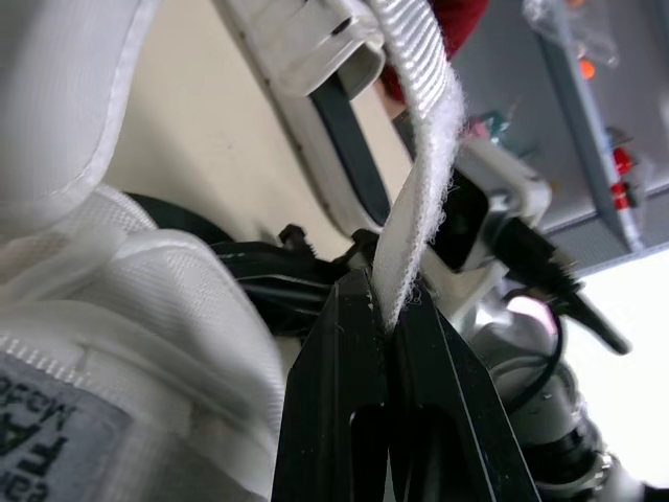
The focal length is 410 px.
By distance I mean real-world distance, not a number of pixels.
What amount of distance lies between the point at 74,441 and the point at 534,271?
0.14m

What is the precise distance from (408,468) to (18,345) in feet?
0.21

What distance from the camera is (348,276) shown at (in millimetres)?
85

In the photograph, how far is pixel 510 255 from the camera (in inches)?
6.16

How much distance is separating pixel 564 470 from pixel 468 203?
19.2cm

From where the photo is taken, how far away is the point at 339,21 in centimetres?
27.8

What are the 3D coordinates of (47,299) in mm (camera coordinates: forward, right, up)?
(83, -59, -10)

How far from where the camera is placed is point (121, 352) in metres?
0.08

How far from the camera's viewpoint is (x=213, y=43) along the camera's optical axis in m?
0.26

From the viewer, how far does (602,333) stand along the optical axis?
0.14 metres

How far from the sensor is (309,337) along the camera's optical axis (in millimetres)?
69

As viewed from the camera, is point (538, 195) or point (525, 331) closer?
point (538, 195)

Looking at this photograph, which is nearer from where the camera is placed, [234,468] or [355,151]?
[234,468]

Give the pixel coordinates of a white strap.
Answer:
(420,178)

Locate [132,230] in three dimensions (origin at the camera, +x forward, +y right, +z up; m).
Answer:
(0.102, -0.051, 0.005)

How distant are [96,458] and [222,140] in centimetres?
19.6

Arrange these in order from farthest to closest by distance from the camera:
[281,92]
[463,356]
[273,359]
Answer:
[281,92], [273,359], [463,356]

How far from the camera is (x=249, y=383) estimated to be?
0.360ft
